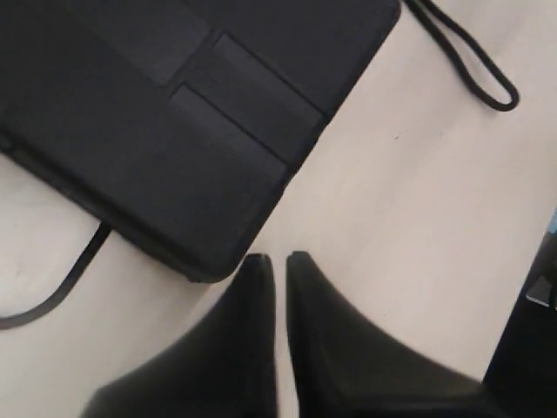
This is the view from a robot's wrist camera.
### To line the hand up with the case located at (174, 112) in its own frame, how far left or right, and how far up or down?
left: 0.052 metres, up: 0.033 metres

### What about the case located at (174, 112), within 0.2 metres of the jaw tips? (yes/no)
yes

